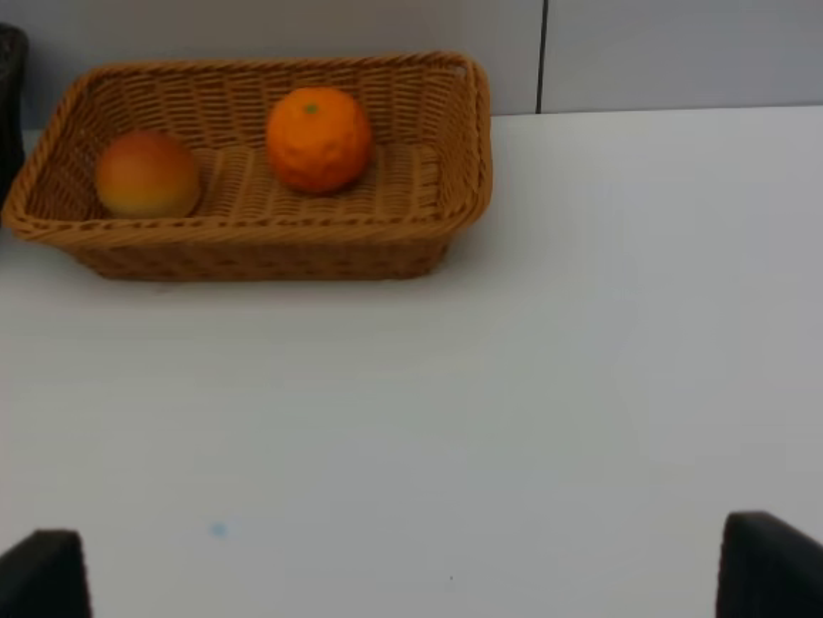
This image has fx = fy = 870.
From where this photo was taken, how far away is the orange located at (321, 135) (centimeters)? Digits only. 56.0
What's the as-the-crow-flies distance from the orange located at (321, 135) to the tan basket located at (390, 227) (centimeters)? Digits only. 10.8
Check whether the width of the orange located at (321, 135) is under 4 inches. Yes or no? Yes.
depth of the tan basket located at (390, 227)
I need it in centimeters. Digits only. 48.9
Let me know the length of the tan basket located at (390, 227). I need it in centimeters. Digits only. 28.7
